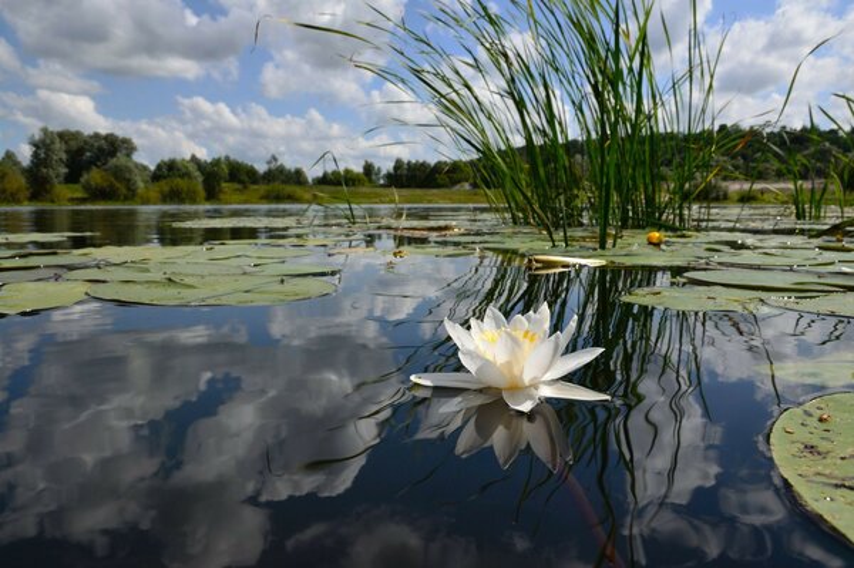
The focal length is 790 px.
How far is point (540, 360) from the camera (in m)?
0.442
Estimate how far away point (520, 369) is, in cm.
44.6
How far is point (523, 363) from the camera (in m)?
0.444
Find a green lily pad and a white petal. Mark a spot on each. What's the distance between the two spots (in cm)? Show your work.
Green lily pad: at (214, 291), depth ≈ 78.2 cm
White petal: at (447, 380), depth ≈ 46.5 cm
Gap in the image plane ≈ 22.7 cm
Depth gap = 78.2 - 46.5 = 31.7 cm
Distance = √(gap in the image plane² + depth gap²) = √(22.7² + 31.7²) = 39.0 cm
